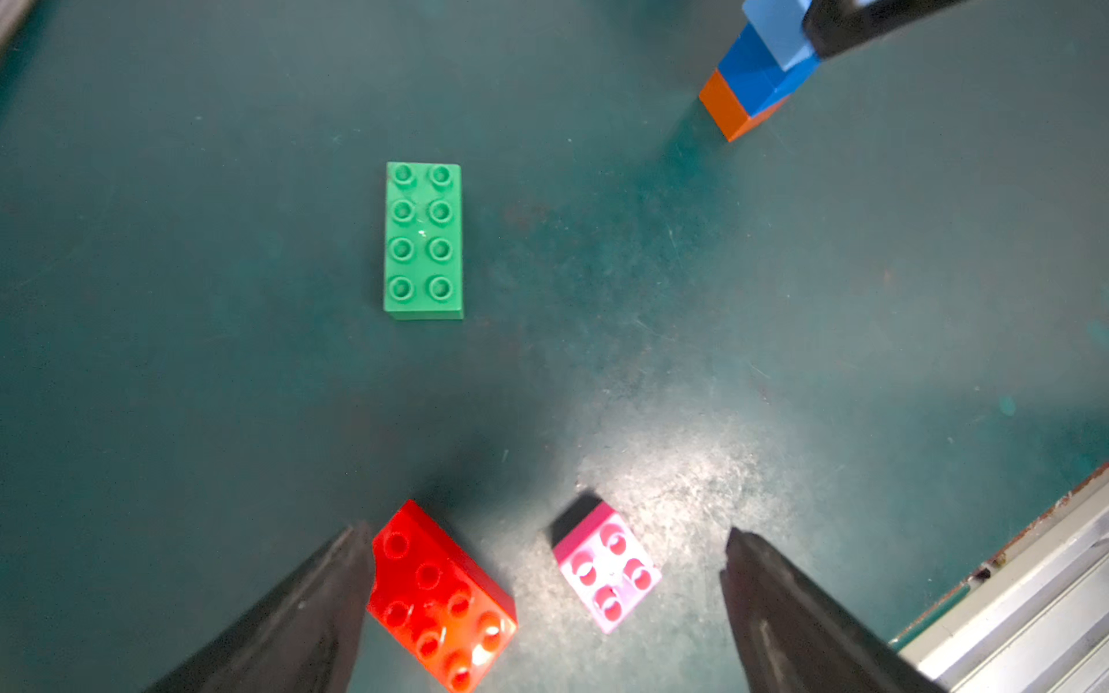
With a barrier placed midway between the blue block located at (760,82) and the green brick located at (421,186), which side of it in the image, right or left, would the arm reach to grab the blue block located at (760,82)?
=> Right.
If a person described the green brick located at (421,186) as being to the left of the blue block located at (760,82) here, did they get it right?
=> Yes.
